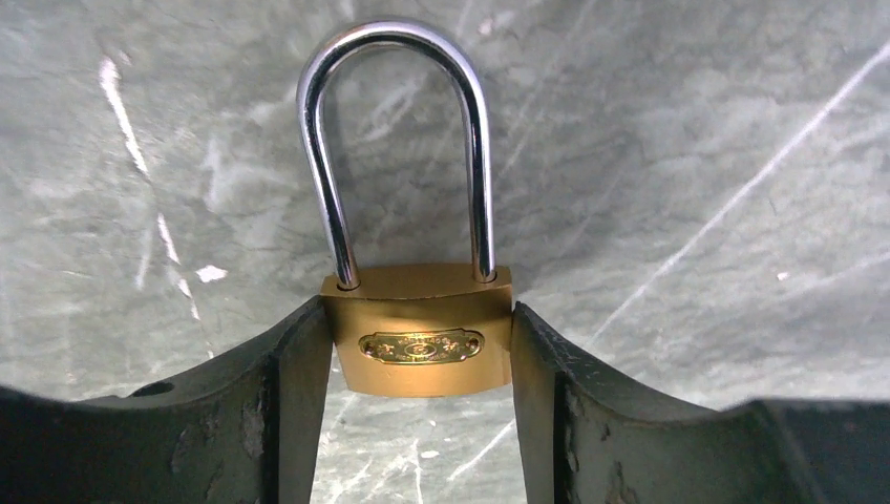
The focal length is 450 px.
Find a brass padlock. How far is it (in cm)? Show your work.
Location: (418, 317)
Opposite edges: (324, 219), (490, 198)
Size in the image = sqrt((490 - 324)^2 + (219 - 198)^2) = 167 px
Physical size ≈ 4.5 cm
Distance from the camera = focal length * physical size / size in the image = 450 * 4.5 / 167 = 12.1 cm
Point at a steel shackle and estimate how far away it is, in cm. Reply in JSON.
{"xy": [412, 36], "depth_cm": 10.0}
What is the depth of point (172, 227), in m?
0.13
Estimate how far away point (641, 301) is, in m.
0.17
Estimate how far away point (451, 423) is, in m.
0.21
